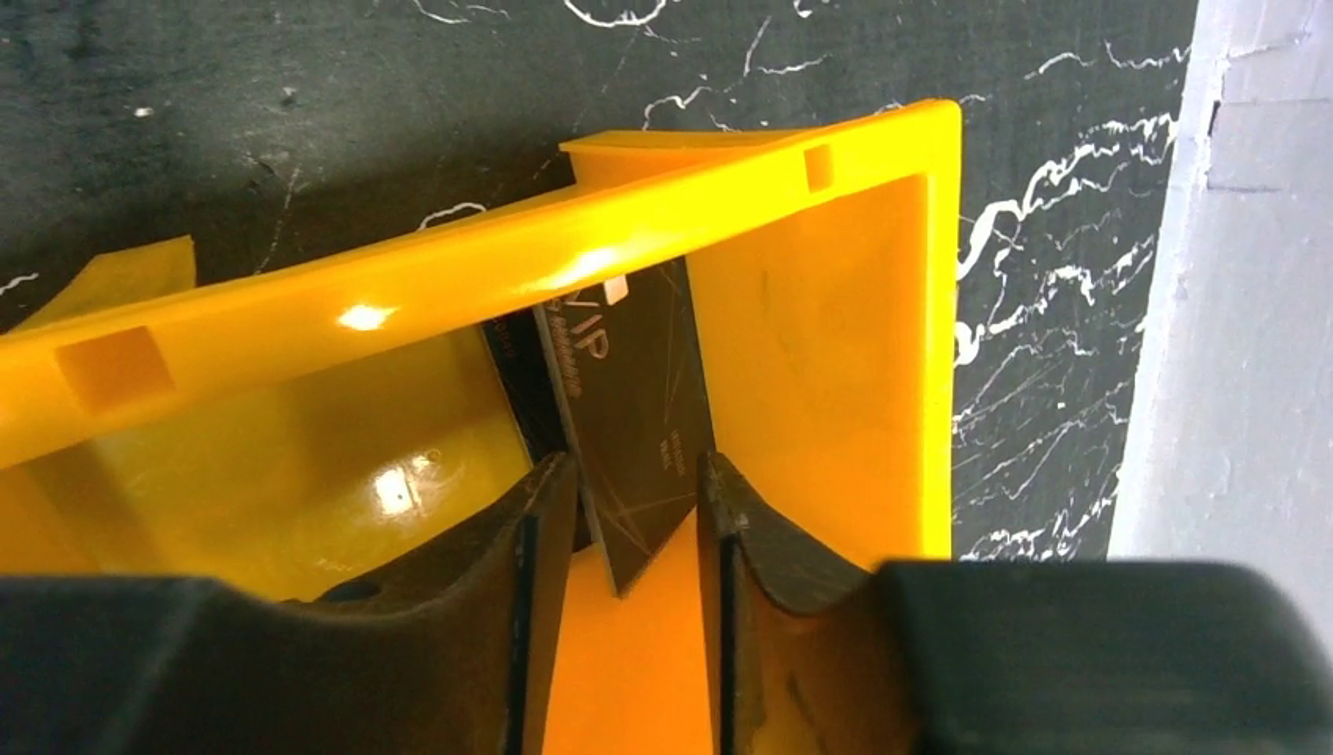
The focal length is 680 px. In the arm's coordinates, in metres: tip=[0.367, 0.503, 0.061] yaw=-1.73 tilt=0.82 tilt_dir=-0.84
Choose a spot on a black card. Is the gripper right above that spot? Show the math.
Black card: at (623, 345)
Spot straight below the gripper: (603, 448)
Gap right in the image ≈ 0.009 m
Gap up in the image ≈ 0.023 m
Image right, in the arm's axes = (cos(yaw), sin(yaw)) = (cos(-1.73), sin(-1.73)) = (-0.159, -0.987)
Image up, in the arm's axes = (-sin(yaw), cos(yaw)) = (0.987, -0.159)
Move = gap right · image right + gap up · image up = 0.009 · (-0.159, -0.987) + 0.023 · (0.987, -0.159) = (0.021, -0.013) m
New position = tip + move = (0.367, 0.503) + (0.021, -0.013) = (0.388, 0.490) m
Length of the move = √(0.021² + (-0.013)²) = 0.025 m
Lined up (within 0.02 m)? 0.025 ≥ 0.02, so no
